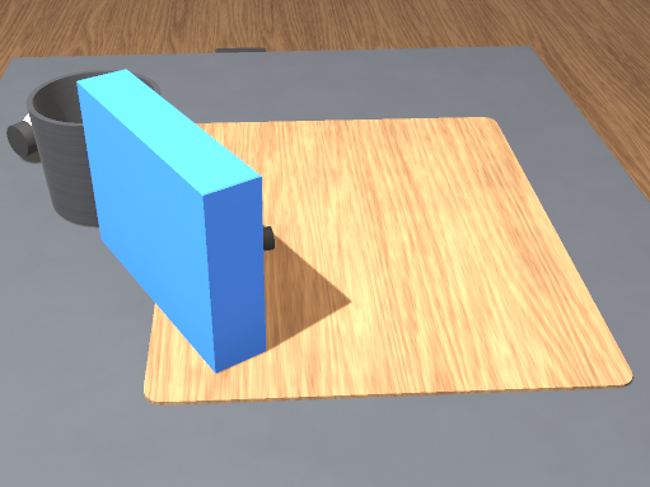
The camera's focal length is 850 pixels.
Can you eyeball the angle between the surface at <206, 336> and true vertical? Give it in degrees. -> About 0°.
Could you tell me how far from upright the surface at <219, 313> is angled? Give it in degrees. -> About 0°.
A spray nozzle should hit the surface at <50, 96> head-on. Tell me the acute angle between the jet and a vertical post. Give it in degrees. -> About 87°.
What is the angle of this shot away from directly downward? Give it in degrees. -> About 55°.
